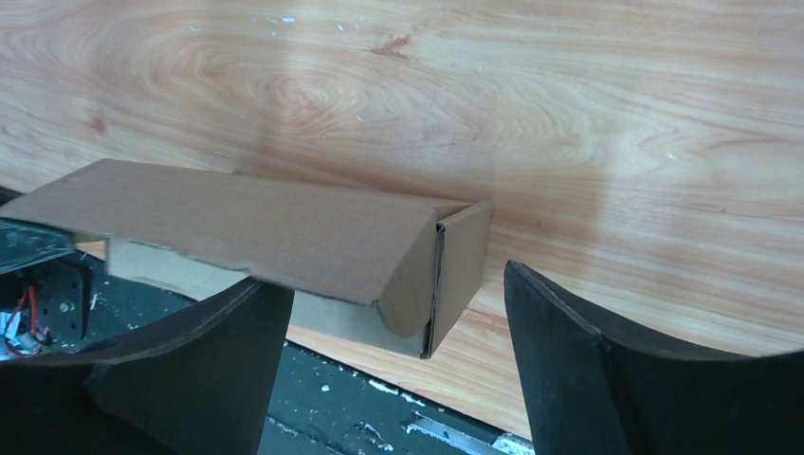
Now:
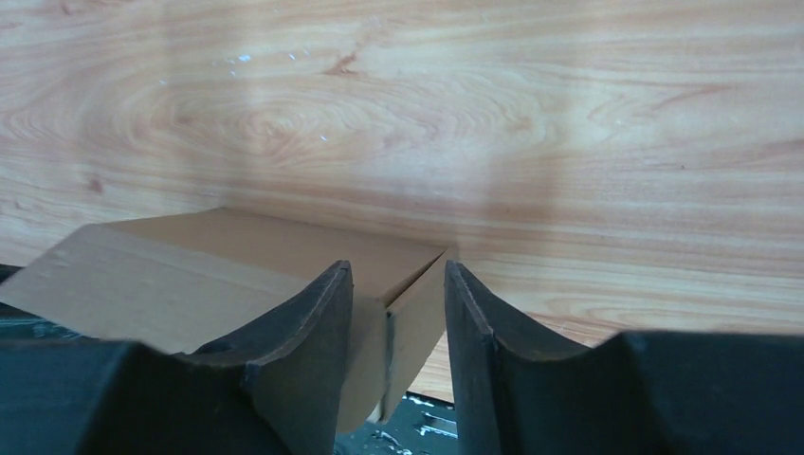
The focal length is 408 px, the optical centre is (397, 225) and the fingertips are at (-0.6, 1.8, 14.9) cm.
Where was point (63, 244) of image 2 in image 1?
[76, 172]
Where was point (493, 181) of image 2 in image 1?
[529, 192]
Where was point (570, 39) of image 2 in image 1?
[636, 64]
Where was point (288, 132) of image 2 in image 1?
[322, 105]
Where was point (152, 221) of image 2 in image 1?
[163, 166]
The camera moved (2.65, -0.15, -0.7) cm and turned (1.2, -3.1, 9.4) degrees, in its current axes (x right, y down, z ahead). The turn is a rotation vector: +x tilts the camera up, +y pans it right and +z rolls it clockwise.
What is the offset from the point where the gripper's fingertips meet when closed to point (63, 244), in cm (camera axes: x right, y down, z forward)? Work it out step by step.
In image 1: (76, 172)
Lens distortion: small
With the camera's turn undone = (76, 172) rotated by (-1.2, 3.1, -9.4) degrees = (107, 232)
Shift in x = 107 - 63 = 44 px
Pixels from centre = 107 - 397 = -290 px
Depth = (focal length · move right - pixels from centre · move ahead) / shift = (408 · 2.65 - (-290) · (-0.7)) / 44 = (1081.2 - 203) / 44 = 878.2 / 44 = 20.0 cm
Right of the camera ≈ -16.7 cm
Down from the camera ≈ 0.9 cm
Offset = (right, down, depth) - fingertips = (-16.7, 0.9, 20.0) - (-0.6, 1.8, 14.9) = (-16.1, -0.9, 5.1) cm
Would closing now pinch that exact spot? no
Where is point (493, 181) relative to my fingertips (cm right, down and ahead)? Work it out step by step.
In image 1: (529, 192)
Lens distortion: small
With the camera's turn undone = (529, 192) rotated by (-1.2, 3.1, -9.4) degrees = (547, 177)
Shift in x = 547 - 493 = 54 px
Pixels from centre = 547 - 397 = 150 px
Depth = (focal length · move right - pixels from centre · move ahead) / shift = (408 · 2.65 - 150 · (-0.7)) / 54 = (1081.2 - (-105)) / 54 = 1186.2 / 54 = 22.0 cm
Right of the camera = (x - centre x) · depth / focal length = (493 - 397) · 22.0 / 408 = 5.2 cm
Down from the camera = (y - centre y) · depth / focal length = (181 - 225) · 22.0 / 408 = -2.4 cm
Offset = (right, down, depth) - fingertips = (5.2, -2.4, 22.0) - (-0.6, 1.8, 14.9) = (5.8, -4.2, 7.1) cm
Would closing now pinch that exact spot? no
